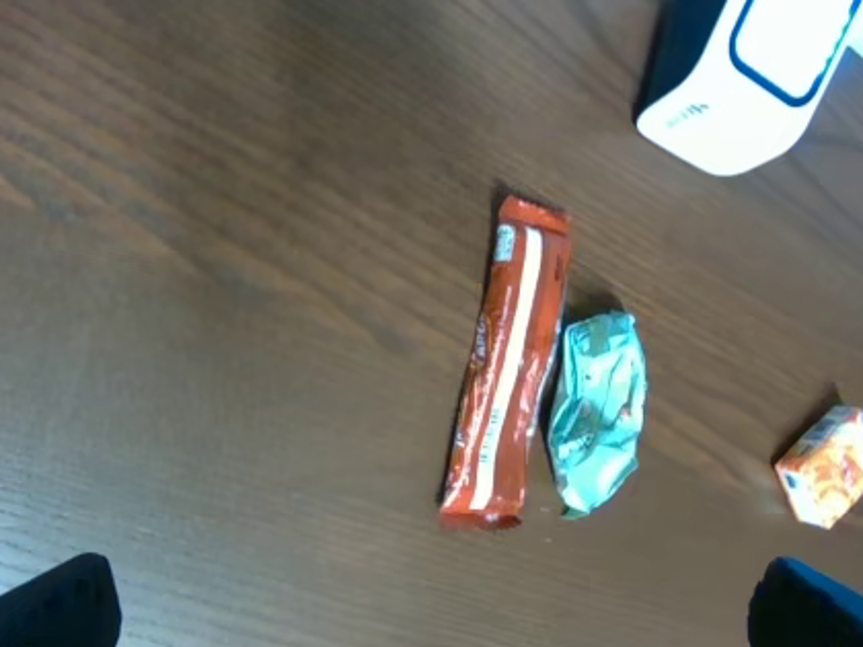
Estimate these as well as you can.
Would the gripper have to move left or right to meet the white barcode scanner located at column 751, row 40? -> right
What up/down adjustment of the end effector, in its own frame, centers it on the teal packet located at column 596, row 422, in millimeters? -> down by 117 millimeters
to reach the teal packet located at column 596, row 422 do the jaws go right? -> yes
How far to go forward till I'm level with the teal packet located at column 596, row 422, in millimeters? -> about 238 millimeters
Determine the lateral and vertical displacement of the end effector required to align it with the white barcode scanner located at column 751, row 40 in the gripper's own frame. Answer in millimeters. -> right by 171 millimeters; up by 70 millimeters
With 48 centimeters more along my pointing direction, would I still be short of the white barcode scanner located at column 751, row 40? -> no
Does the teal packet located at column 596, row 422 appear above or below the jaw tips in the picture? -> above
